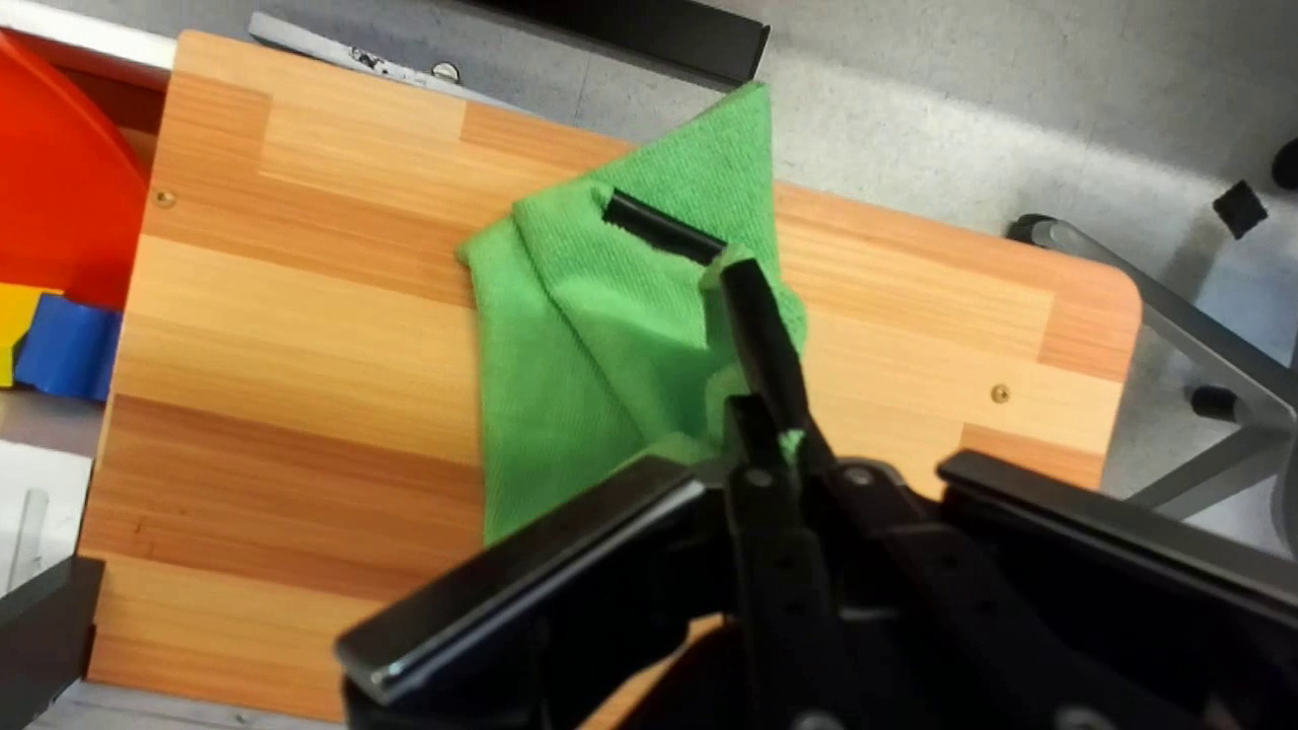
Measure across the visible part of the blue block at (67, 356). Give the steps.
Actual span ≈ 4.0 cm
Endpoints: (57, 394), (82, 305)
Span in pixels = √((82 - 57)² + (394 - 305)²) = 92 px
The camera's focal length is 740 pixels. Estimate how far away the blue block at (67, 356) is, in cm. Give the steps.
Distance from the camera = focal length × actual span / span in pixels = 740 × 4.0 / 92 = 32.2 cm
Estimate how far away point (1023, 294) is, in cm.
31.4
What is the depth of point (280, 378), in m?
0.29
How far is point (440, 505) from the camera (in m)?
0.30
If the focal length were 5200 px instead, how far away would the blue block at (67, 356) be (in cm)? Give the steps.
Distance from the camera = focal length × actual span / span in pixels = 5200 × 4.0 / 92 = 226.1 cm
